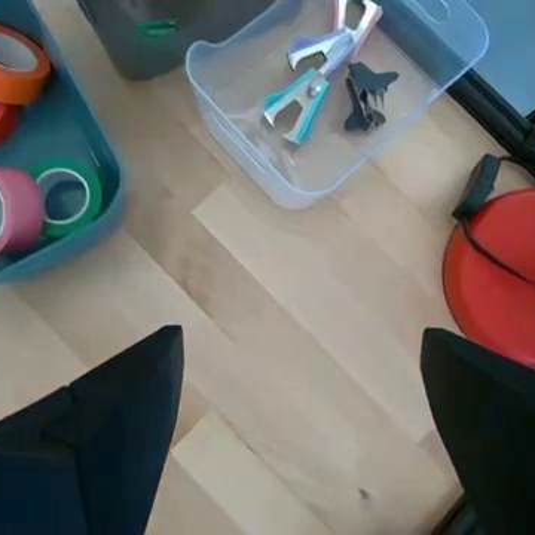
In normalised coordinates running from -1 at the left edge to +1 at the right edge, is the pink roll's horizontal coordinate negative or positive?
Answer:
negative
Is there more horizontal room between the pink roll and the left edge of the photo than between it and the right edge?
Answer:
no
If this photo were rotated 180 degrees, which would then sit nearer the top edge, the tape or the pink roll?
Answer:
the pink roll
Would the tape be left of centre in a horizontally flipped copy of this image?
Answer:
no
